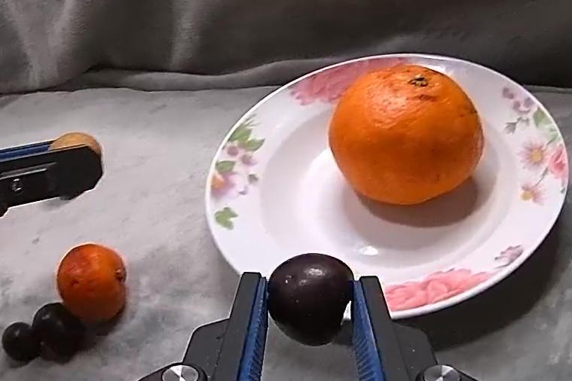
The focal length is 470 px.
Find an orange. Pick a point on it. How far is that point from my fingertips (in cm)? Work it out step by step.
Where the fingertips would meet: at (307, 299), depth ≈ 12.9 cm
Orange: at (407, 139), depth ≈ 19.2 cm
Ahead = object depth - fingertip depth = 19.2 - 12.9 = 6.3 cm
Right of the fingertips ≈ 4.2 cm
Down from the fingertips ≈ -5.0 cm
Total distance = sqrt(ahead^2 + right^2 + down^2) = sqrt(6.3^2 + 4.2^2 + (-5.0)^2) = 9.1 cm
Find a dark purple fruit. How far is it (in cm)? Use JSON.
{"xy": [310, 285], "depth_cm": 11.5}
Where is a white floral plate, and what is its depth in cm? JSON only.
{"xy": [277, 196], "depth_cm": 24.3}
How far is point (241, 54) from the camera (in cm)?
35.6
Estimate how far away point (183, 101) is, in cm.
35.9
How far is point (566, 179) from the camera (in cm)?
17.9
